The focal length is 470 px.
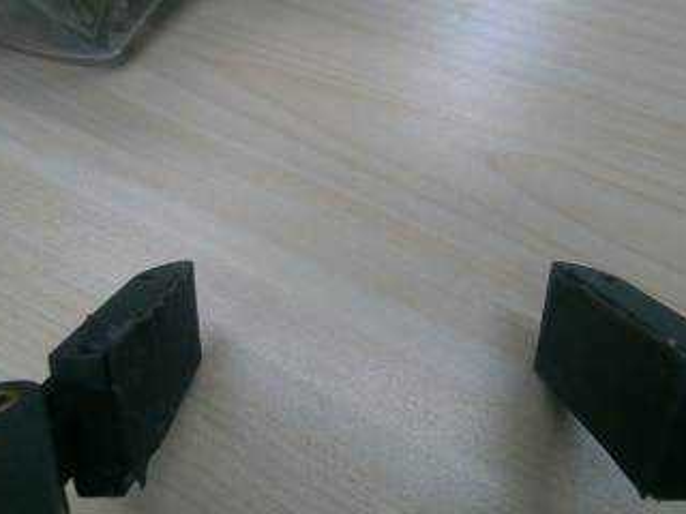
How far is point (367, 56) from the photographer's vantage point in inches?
6.04

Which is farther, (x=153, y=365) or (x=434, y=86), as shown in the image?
(x=434, y=86)

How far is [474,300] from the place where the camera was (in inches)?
4.40

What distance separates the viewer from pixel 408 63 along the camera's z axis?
0.500 ft

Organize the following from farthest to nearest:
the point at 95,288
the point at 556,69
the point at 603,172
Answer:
1. the point at 556,69
2. the point at 603,172
3. the point at 95,288

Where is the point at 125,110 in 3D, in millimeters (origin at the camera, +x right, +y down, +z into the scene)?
(-66, -45, 138)

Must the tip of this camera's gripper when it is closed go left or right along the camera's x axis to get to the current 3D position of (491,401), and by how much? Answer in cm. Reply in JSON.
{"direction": "right", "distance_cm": 2.7}

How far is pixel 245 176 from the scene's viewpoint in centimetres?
12.8

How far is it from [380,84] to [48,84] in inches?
4.14

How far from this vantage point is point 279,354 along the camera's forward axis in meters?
0.10

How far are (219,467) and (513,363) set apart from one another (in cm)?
6.6

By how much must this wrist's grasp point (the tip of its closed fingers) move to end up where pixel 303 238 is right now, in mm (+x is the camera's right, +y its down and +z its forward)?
(-15, -11, 6)

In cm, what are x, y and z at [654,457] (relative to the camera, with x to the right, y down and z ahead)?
(4.2, 2.7, 6.4)

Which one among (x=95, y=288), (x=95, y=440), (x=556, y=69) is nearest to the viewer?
(x=95, y=440)

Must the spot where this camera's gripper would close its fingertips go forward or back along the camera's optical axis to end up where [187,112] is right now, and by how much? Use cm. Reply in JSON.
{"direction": "forward", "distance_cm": 2.6}

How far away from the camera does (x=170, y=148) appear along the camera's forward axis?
5.18 inches

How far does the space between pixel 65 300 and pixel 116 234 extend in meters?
0.02

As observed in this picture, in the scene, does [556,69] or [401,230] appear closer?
[401,230]

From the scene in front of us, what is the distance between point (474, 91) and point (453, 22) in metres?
0.04

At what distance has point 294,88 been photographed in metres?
0.14

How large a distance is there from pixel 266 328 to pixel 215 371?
0.01 meters

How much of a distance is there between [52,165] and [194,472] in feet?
0.31

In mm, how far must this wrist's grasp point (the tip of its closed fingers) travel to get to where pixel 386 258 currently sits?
10

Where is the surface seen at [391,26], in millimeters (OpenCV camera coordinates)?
(17, -80, 161)

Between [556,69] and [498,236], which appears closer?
[498,236]

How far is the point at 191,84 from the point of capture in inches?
5.68

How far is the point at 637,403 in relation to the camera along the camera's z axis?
67 millimetres
